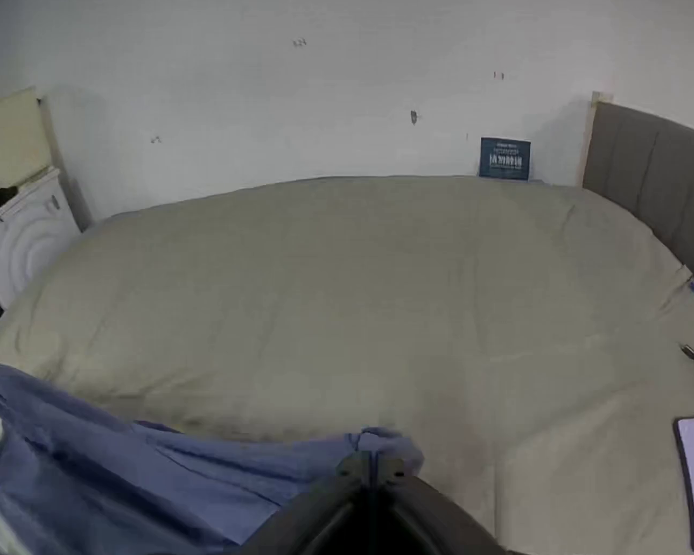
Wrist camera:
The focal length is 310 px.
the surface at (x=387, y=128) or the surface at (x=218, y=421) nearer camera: surface at (x=218, y=421)
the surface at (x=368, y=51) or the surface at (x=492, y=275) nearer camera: surface at (x=492, y=275)
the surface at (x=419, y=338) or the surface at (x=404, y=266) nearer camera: surface at (x=419, y=338)
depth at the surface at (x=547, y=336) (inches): 12.4
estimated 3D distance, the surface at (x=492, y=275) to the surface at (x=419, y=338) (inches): 6.8
